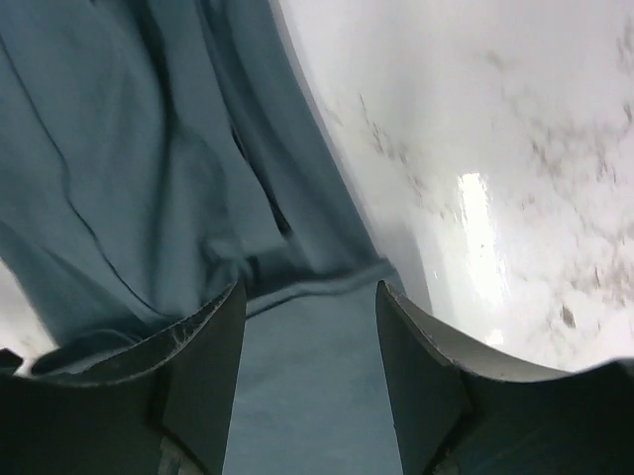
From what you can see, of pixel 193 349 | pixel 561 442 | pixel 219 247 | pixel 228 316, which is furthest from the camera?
pixel 219 247

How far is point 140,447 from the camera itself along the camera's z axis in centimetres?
6.2

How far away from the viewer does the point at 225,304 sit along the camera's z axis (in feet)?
0.388

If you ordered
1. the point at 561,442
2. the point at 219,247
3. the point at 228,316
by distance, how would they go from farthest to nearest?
the point at 219,247, the point at 228,316, the point at 561,442

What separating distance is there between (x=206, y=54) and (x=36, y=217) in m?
0.144

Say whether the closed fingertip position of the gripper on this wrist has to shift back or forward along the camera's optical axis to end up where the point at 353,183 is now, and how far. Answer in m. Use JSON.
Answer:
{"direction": "forward", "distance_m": 0.049}

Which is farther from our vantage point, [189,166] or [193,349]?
[189,166]

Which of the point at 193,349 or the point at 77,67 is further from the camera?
the point at 77,67

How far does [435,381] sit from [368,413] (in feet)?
0.541

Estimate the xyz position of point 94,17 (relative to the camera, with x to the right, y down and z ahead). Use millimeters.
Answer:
(-102, -103, 178)

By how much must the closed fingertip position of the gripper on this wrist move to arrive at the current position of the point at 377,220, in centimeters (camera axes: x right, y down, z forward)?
(3.4, -3.0, 5.2)

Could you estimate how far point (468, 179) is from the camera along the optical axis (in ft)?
0.604

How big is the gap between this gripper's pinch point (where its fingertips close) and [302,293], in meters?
0.061

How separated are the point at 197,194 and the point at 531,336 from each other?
189 mm

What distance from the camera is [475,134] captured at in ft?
0.581

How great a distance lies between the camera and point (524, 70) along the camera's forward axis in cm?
16.5

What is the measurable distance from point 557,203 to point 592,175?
1.8 cm

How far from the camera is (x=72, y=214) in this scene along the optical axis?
21.5 cm

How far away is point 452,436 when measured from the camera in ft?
0.225

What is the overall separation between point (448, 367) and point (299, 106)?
0.148 metres

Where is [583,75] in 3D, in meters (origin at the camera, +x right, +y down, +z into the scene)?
(0.113, -0.068, 0.161)

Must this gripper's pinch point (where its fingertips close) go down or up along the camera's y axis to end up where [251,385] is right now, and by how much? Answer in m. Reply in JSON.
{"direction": "down", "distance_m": 0.068}

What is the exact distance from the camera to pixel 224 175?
0.638ft

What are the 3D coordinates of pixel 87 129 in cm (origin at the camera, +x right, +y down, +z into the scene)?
(-11.6, -5.6, 19.5)

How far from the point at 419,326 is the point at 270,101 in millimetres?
134

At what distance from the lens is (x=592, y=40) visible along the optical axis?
15.6 cm

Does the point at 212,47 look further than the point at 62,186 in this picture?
No
